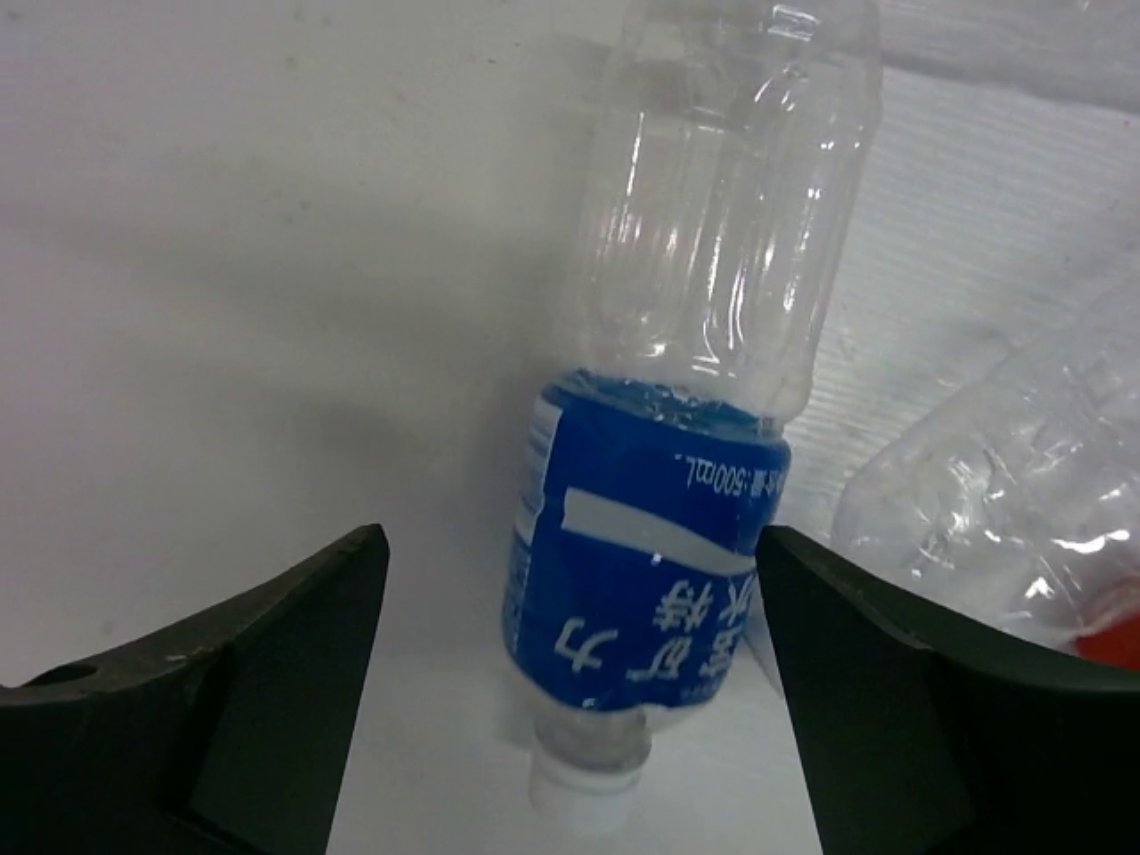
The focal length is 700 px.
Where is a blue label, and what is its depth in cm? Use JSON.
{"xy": [651, 494], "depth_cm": 15.3}
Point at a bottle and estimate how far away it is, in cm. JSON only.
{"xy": [741, 107], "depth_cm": 20.8}
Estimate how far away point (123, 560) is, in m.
0.230
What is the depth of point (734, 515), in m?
0.156
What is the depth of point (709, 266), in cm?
21.2
